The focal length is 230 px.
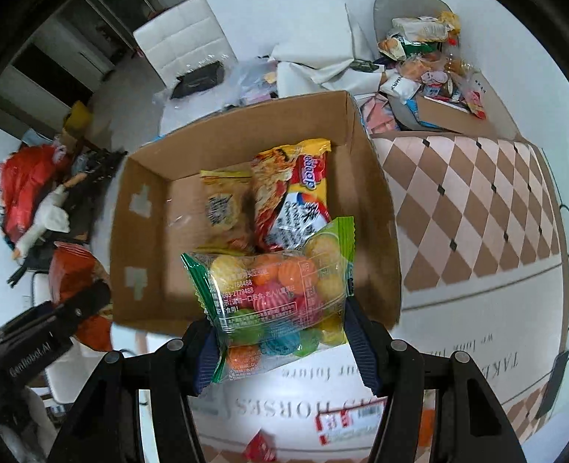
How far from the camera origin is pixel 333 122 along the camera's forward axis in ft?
0.959

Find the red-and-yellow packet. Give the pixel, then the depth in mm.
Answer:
(292, 197), 296 mm

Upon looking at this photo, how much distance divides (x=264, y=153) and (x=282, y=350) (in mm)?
294

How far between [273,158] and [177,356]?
11.85 inches

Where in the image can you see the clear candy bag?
[273,286]

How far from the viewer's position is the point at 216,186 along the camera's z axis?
0.338 metres

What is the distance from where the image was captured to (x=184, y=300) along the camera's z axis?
0.347 metres

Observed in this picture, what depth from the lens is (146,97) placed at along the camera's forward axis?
184.8 centimetres

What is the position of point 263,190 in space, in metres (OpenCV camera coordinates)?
(-0.029, -0.057, 0.312)

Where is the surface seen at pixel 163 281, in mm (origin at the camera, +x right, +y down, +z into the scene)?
(-217, 87, 363)

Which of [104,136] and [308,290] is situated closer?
[308,290]

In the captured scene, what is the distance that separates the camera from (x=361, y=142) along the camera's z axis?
9.70 inches

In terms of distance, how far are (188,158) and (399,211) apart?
0.345m

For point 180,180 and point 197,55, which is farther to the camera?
point 197,55

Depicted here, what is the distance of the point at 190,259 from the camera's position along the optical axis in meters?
0.098

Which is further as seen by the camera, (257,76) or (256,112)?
(257,76)

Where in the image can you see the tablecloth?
(486, 310)

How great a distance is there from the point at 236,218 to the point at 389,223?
0.687 feet

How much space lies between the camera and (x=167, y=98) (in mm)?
964

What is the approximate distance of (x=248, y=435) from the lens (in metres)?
0.275
